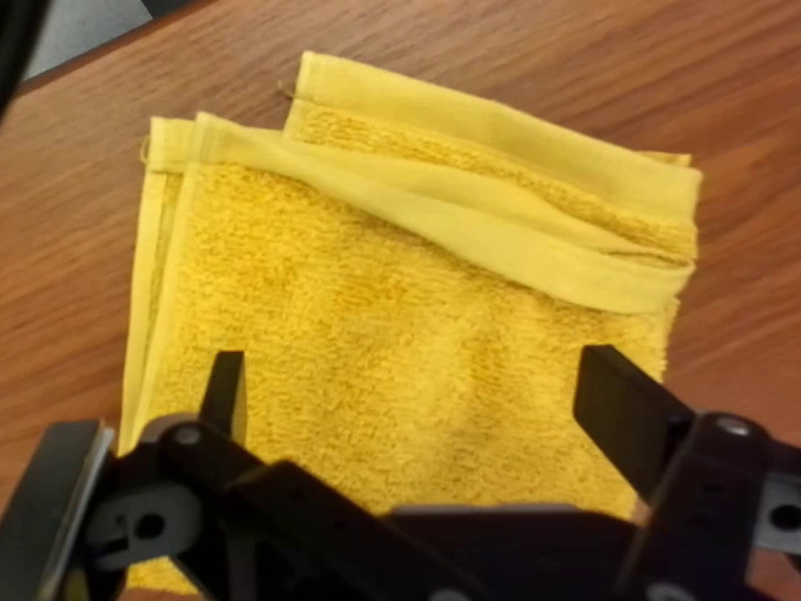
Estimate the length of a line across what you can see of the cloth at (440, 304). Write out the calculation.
Real span ≈ 18.8 cm
Opposite edges: (138, 232), (664, 358)
Apparent span = √((664 - 138)² + (358 - 232)²) = 541 px
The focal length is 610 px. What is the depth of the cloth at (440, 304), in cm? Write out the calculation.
Depth = focal length · real span / apparent span = 610 · 18.8 / 541 = 21.2 cm
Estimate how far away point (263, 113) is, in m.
0.206
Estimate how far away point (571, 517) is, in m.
0.096
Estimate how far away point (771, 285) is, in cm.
21.9
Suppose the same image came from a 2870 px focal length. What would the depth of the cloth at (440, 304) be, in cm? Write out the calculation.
Depth = focal length · real span / apparent span = 2870 · 18.8 / 541 = 99.7 cm
